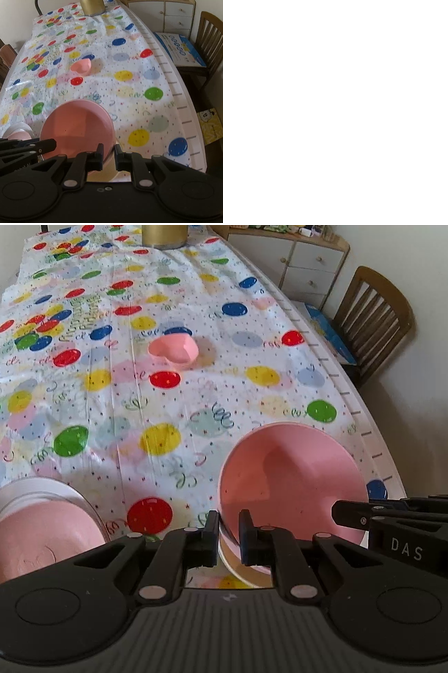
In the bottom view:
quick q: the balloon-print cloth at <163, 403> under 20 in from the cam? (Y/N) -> Y
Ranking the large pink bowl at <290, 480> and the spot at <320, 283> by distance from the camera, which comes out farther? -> spot at <320, 283>
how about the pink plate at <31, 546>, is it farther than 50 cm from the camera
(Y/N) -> N
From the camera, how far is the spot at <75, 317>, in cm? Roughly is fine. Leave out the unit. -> 39
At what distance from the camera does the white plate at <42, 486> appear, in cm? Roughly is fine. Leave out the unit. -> 23
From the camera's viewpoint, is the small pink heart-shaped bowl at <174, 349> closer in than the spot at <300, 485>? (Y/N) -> N
